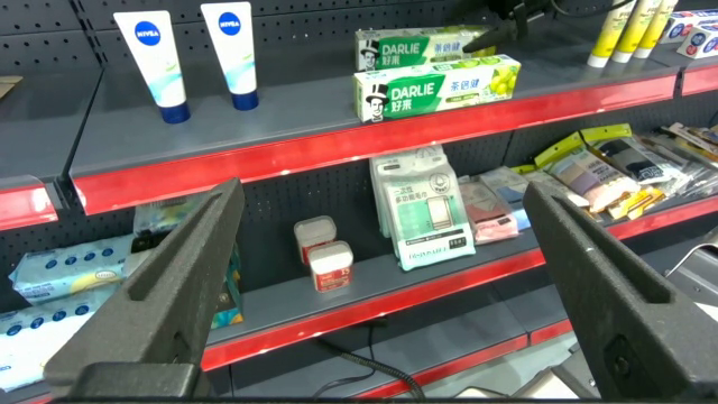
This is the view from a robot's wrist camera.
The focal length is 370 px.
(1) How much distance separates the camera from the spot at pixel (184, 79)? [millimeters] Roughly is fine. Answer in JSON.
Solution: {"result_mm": 567}
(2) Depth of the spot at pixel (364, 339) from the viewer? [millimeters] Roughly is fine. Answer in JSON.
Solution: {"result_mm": 1102}
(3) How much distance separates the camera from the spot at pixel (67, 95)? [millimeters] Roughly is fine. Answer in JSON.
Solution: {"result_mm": 526}
